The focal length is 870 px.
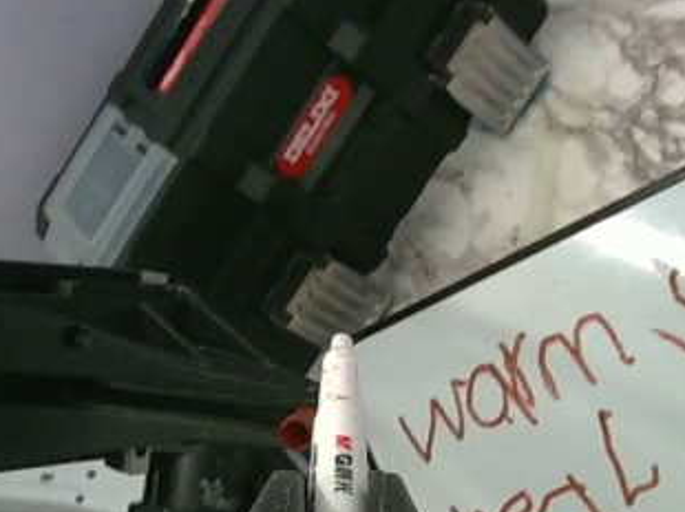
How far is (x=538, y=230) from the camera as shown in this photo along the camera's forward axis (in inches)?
25.68

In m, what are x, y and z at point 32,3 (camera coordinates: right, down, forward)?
(-0.241, -0.194, 0.713)

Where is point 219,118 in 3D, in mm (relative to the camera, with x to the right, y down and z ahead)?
(-83, -93, 616)

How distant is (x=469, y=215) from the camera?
0.70 meters

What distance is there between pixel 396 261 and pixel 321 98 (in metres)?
0.16

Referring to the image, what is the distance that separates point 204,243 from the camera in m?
0.64

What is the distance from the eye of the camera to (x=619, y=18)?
26.90 inches

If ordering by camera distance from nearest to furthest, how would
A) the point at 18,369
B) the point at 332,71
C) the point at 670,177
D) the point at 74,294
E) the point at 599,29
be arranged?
the point at 18,369 → the point at 74,294 → the point at 670,177 → the point at 332,71 → the point at 599,29

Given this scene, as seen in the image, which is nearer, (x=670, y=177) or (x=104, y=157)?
(x=670, y=177)

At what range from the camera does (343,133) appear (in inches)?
25.88

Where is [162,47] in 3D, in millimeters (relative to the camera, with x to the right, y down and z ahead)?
(-140, -161, 709)

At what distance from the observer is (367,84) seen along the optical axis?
2.133 feet

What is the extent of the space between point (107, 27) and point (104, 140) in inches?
4.16

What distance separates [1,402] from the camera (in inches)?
10.69

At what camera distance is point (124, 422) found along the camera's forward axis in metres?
0.28

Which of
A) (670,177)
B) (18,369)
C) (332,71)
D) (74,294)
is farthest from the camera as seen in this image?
(332,71)

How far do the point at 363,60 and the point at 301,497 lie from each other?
0.54 m

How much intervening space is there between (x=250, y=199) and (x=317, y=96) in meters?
0.09

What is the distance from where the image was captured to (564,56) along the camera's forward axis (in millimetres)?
704

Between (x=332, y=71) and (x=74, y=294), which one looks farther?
(x=332, y=71)

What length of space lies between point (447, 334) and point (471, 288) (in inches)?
1.07

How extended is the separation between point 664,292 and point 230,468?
1.112 feet
